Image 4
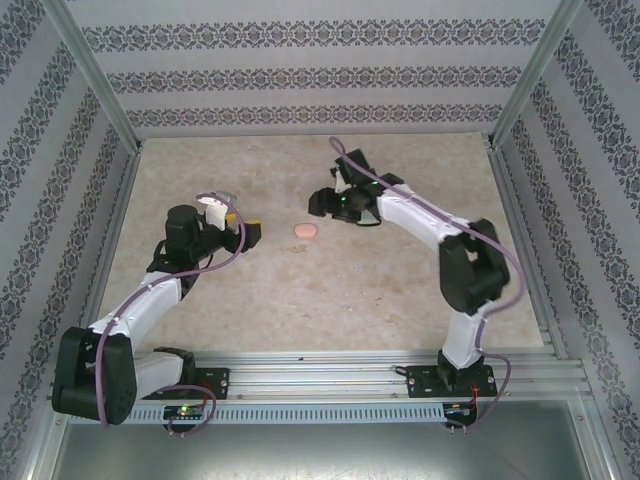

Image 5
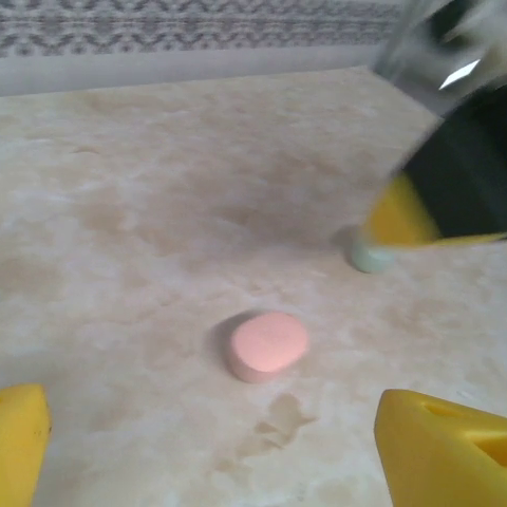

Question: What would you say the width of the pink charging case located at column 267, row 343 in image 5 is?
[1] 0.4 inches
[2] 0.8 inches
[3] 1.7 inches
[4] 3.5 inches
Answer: 3

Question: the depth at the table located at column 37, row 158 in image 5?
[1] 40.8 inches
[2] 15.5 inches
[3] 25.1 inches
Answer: 2

